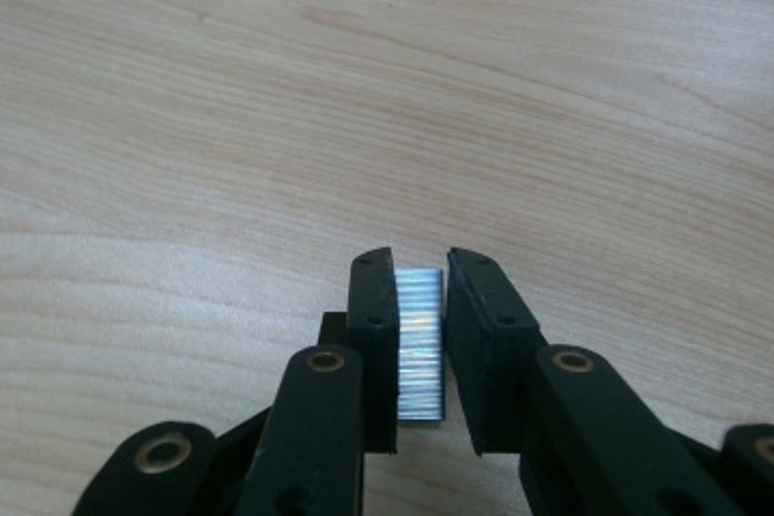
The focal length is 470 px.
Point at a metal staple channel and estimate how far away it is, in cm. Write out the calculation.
Position in the image: (420, 282)
Endpoints: (419, 269), (419, 420)
Span in the image = 420 - 269 = 151 px
Physical span ≈ 3.2 cm
Distance from the camera = focal length * physical span / span in the image = 470 * 3.2 / 151 = 10.0 cm
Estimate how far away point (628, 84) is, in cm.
14.4
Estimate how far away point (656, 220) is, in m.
0.128
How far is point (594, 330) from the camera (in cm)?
11.8
